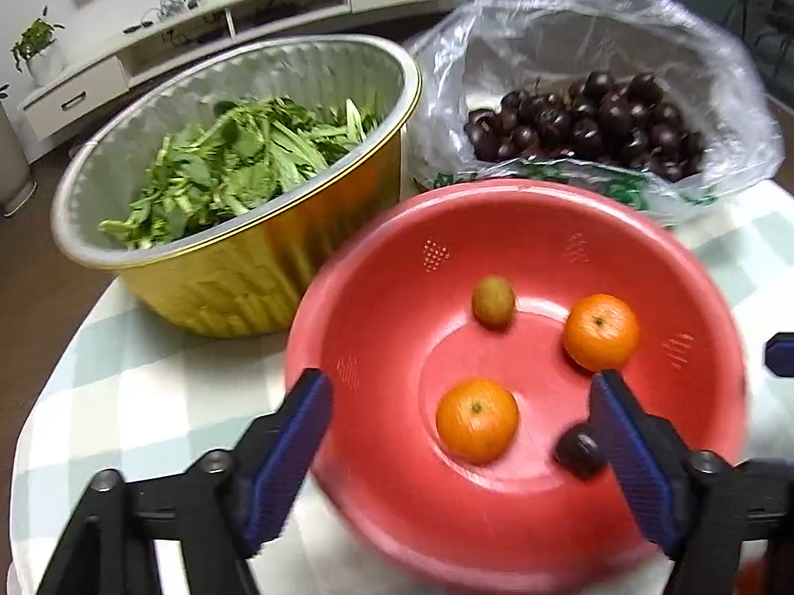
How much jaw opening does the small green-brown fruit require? 2.3 centimetres
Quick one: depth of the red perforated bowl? 19.9 centimetres
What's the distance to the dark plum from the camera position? 16.7 centimetres
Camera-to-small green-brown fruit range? 22.0 centimetres
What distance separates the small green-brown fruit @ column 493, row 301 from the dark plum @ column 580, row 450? 8.9 centimetres
